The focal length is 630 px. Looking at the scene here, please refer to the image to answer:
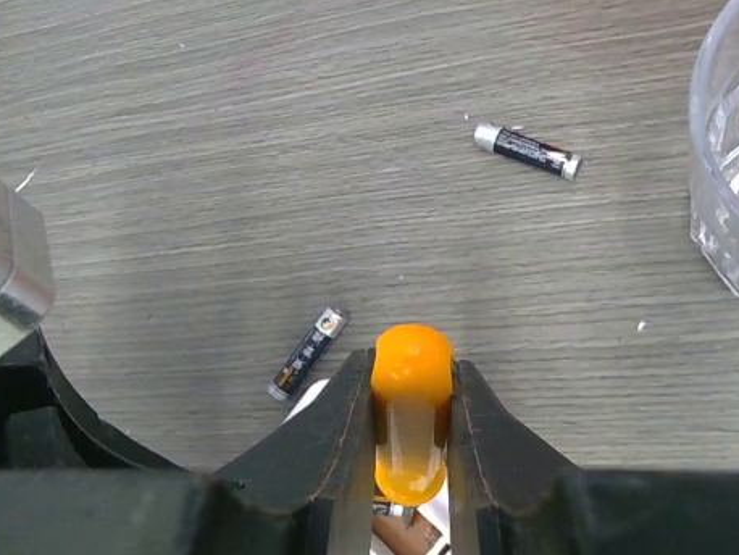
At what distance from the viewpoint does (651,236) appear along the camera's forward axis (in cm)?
21.9

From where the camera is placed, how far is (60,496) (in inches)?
1.35

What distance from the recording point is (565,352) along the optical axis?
0.729 feet

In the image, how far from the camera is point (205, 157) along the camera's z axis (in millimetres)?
299

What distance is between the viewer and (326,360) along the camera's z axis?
0.841 feet

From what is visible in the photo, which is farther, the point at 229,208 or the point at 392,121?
the point at 229,208

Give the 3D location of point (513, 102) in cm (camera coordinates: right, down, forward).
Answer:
(5.8, -6.9, 24.9)

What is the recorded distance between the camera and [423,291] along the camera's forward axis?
247 mm

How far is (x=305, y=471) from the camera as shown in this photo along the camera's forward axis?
0.080 m

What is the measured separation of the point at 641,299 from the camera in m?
0.216

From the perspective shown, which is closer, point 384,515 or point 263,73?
point 384,515

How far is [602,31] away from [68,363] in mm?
275

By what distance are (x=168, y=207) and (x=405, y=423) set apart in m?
0.212

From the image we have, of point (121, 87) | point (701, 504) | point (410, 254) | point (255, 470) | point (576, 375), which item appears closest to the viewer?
point (701, 504)

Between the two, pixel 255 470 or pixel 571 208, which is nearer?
pixel 255 470

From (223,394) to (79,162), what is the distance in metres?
0.147

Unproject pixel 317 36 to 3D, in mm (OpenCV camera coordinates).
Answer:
(-23, -109, 290)

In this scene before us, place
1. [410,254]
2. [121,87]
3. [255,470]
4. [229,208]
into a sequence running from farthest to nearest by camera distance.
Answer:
[121,87] > [229,208] > [410,254] > [255,470]

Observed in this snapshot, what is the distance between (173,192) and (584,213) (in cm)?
18.6

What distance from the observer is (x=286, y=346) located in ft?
0.868

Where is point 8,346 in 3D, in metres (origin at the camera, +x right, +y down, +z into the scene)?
(-0.067, 0.013, 0.123)

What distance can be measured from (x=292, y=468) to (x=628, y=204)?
0.605ft

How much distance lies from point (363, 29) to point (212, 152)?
0.088m
